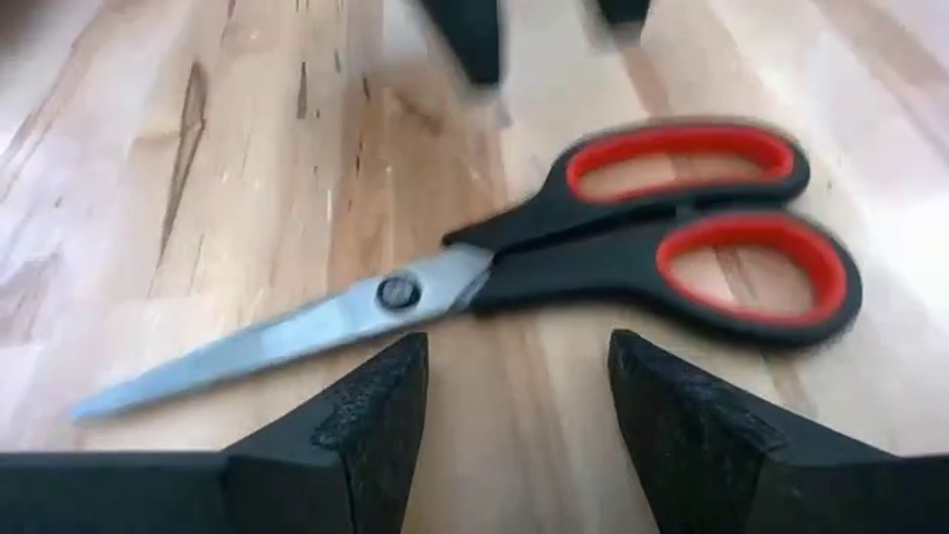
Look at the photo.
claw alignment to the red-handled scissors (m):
right 0.016, up 0.019
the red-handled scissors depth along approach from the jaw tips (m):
0.022
